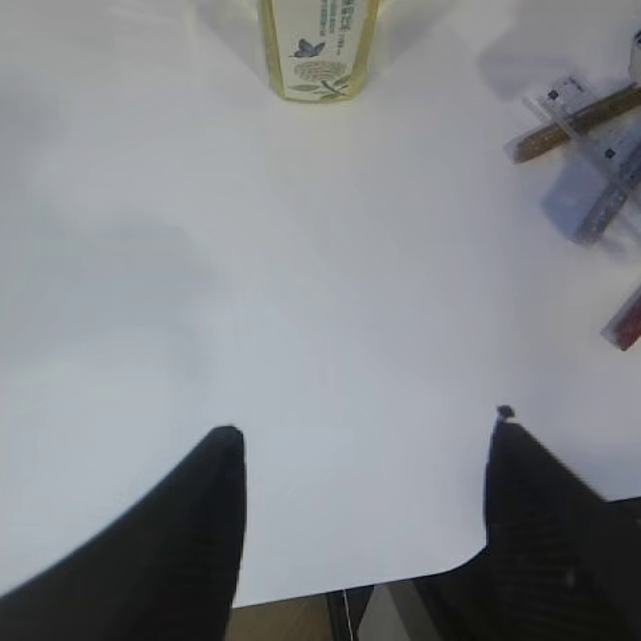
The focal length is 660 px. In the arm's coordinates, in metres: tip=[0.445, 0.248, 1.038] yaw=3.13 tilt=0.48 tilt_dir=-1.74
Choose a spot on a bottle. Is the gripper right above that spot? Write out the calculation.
Bottle: pixel (318, 40)
Spot straight below the gripper: (321, 399)
Offset right in the image: about -0.006 m
Offset up in the image: about 0.180 m
Image right, in the arm's axes = (cos(yaw), sin(yaw)) = (cos(3.13), sin(3.13)) = (-1.000, 0.012)
Image up, in the arm's axes = (-sin(yaw), cos(yaw)) = (-0.012, -1.000)
Move = offset right * image right + offset up * image up = -0.006 * (-1.000, 0.012) + 0.180 * (-0.012, -1.000) = (0.004, -0.180) m
New position = tip + move = (0.445, 0.248) + (0.004, -0.180) = (0.449, 0.068) m
Distance to move = sqrt(0.004^2 + (-0.180)^2) = 0.180 m
Lined up (within 0.02 m)? 0.180 >= 0.02, so no
